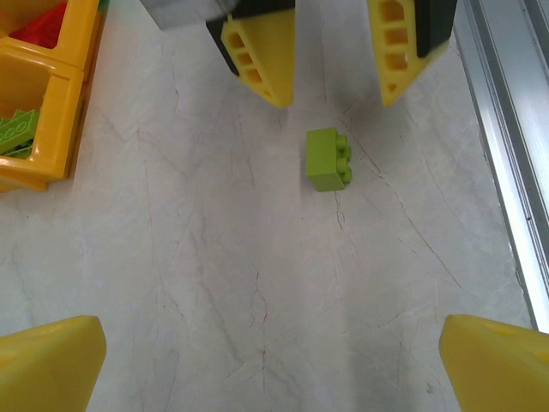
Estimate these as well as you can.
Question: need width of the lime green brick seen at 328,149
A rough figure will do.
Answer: roughly 3 centimeters

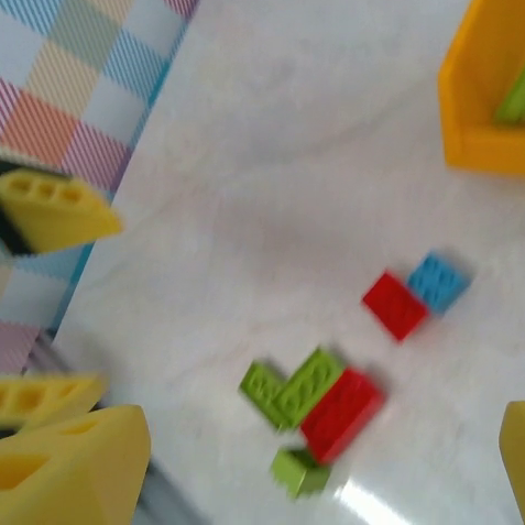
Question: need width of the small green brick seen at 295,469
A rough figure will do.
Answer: roughly 4 centimeters

